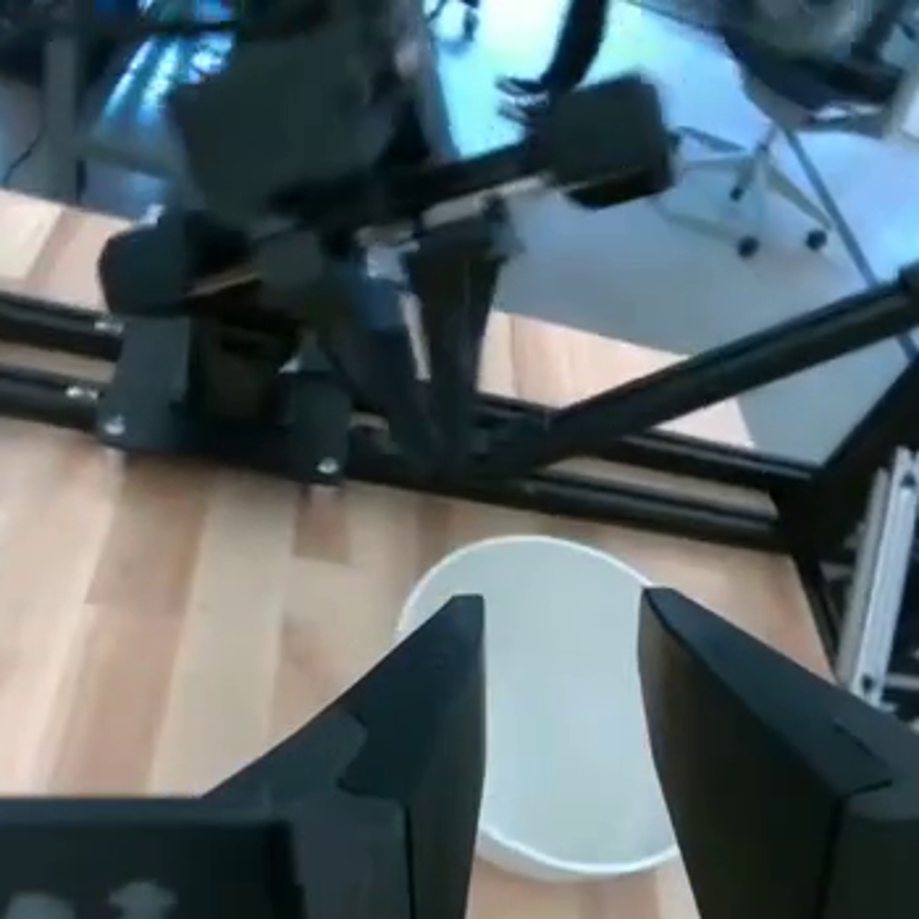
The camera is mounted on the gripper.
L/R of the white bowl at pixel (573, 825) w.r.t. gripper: Right
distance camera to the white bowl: 38 centimeters
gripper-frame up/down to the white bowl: Down 22 centimeters
